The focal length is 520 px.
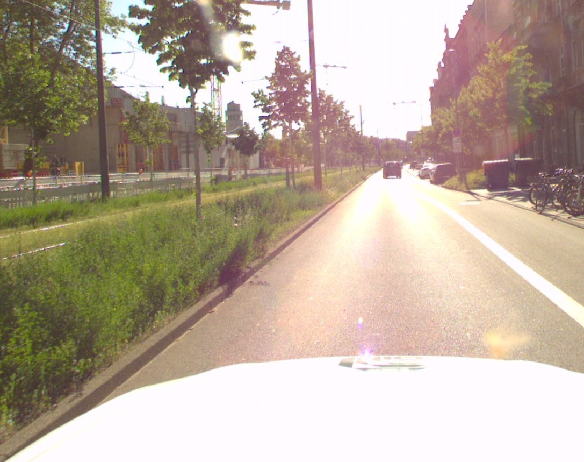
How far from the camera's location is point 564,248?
841 cm

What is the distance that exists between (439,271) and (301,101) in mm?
12760

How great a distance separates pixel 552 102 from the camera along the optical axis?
2471 centimetres

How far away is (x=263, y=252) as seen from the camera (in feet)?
28.6

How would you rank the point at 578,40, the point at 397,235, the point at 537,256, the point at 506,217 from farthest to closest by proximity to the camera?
the point at 578,40
the point at 506,217
the point at 397,235
the point at 537,256

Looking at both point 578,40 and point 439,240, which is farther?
point 578,40

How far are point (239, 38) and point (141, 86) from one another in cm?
1724

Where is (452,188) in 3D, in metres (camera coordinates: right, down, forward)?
(9.48, -2.41, 29.43)

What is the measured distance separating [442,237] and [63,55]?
40018 millimetres

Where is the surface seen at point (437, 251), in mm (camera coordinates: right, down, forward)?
(2556, 366, 8879)

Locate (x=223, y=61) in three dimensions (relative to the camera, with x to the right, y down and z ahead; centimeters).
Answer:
(-113, -287, 892)

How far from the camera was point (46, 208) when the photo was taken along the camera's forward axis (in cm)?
2022

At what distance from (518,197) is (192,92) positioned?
1455 centimetres

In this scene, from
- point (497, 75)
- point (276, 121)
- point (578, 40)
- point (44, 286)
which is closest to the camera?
point (44, 286)

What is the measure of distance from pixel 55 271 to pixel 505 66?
2475 centimetres

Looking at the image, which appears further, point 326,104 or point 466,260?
point 326,104

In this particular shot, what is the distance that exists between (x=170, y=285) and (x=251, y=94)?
14.5 m

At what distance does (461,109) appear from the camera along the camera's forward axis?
35.1 meters

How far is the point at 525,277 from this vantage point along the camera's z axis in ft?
21.7

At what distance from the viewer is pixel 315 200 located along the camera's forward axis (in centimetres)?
1789

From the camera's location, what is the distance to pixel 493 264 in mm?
7508

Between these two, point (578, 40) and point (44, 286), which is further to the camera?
point (578, 40)

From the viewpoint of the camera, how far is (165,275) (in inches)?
221
